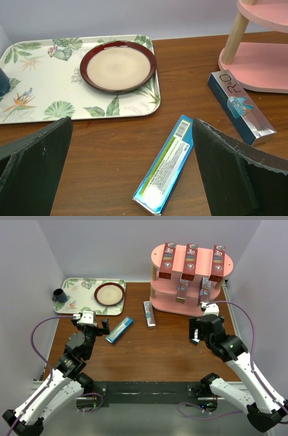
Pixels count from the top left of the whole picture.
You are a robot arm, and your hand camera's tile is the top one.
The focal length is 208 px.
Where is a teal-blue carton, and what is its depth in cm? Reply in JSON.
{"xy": [166, 170], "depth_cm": 35.6}
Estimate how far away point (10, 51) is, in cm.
63.5
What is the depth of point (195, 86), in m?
0.535
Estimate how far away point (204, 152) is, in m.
0.121
